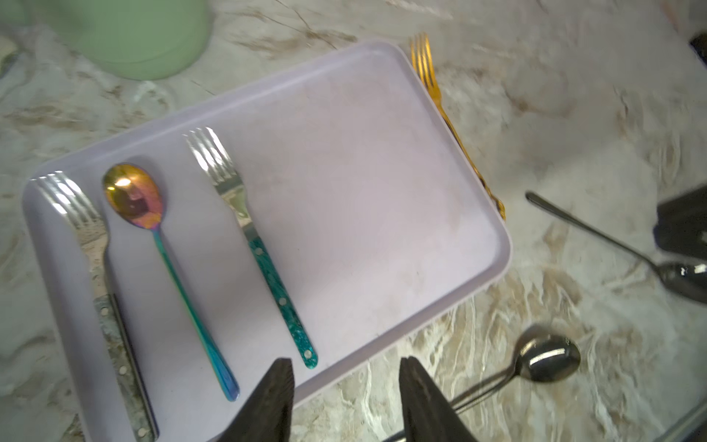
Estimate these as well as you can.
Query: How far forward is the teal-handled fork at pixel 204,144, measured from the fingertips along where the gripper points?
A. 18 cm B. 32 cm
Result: A
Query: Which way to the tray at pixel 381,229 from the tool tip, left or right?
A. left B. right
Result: B
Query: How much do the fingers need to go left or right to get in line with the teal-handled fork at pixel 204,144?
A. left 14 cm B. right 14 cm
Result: A
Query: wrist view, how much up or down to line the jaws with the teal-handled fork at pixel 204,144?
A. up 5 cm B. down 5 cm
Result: A
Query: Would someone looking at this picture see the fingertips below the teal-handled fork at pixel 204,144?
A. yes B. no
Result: A
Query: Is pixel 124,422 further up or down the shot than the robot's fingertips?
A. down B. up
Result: A
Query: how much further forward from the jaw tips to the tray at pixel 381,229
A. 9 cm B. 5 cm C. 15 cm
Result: C
